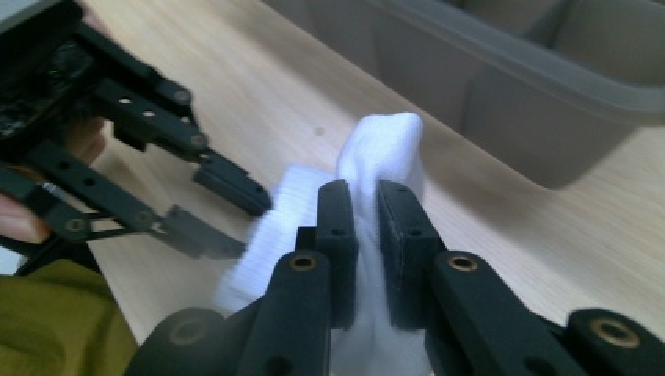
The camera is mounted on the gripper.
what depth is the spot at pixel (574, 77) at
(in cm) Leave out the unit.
9.9
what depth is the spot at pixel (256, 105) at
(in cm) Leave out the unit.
22.9
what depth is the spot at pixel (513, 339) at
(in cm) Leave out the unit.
4.8
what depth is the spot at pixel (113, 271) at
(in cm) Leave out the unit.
19.7
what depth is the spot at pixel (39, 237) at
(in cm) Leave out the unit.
12.3
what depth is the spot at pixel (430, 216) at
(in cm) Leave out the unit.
17.2
